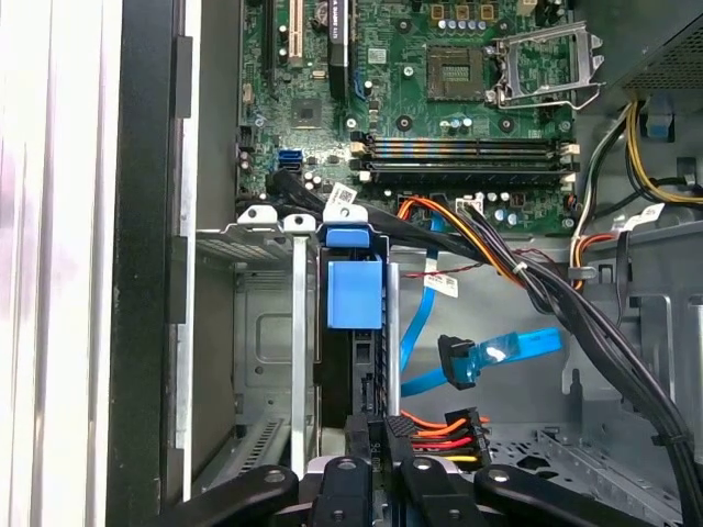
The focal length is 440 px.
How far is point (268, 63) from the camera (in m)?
0.308
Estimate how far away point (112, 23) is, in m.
0.341
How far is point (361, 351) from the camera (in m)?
0.174
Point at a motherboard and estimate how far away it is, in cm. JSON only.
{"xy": [385, 99], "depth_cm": 31.8}
